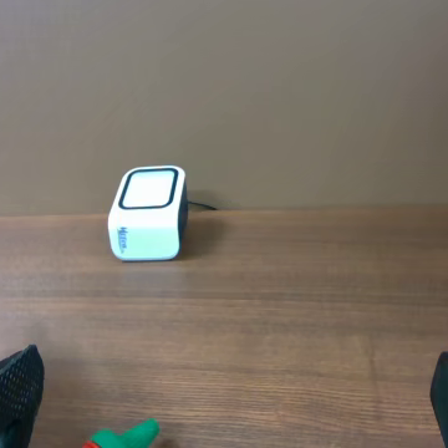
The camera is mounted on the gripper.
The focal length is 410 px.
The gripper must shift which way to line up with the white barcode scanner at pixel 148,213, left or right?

left

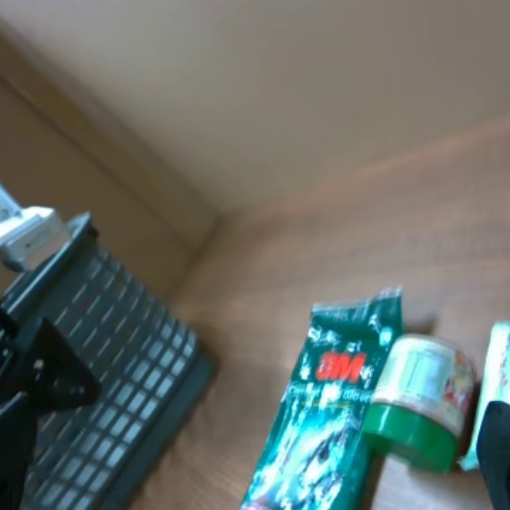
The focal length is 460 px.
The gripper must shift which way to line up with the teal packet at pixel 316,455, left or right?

right

